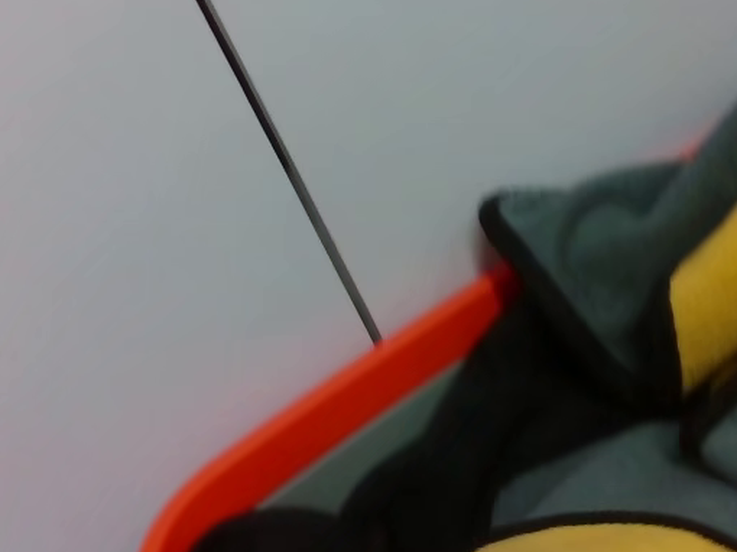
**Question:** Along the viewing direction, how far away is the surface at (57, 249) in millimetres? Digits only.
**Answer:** 303

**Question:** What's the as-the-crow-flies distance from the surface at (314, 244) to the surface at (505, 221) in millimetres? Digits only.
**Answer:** 74

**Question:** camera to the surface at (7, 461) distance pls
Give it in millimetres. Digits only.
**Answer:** 323

